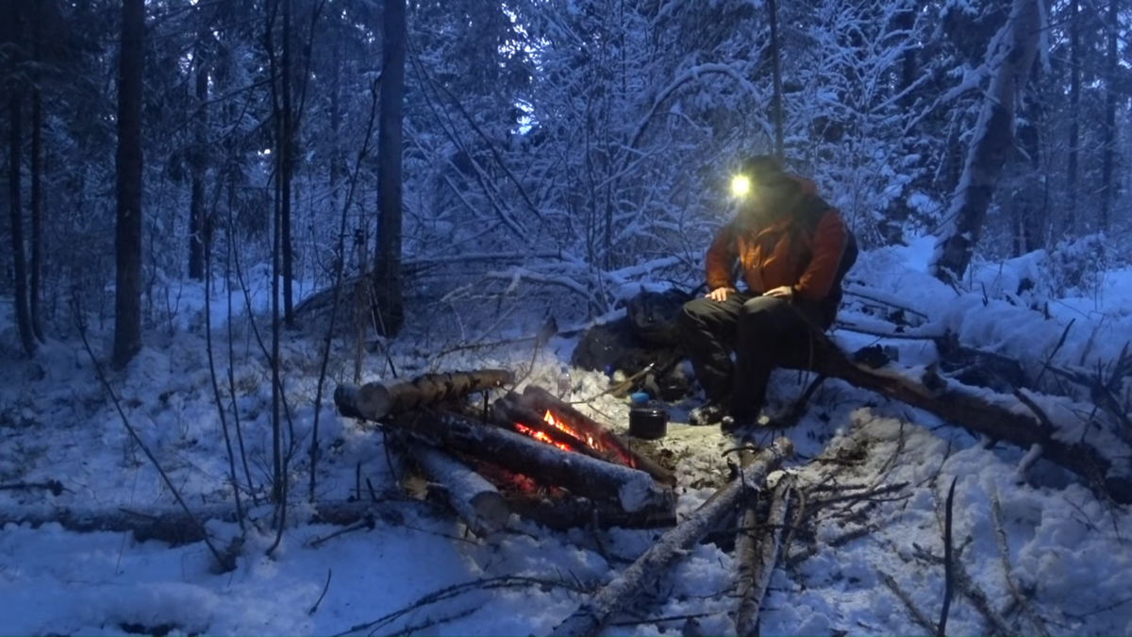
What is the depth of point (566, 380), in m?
6.164
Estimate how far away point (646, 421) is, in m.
4.992
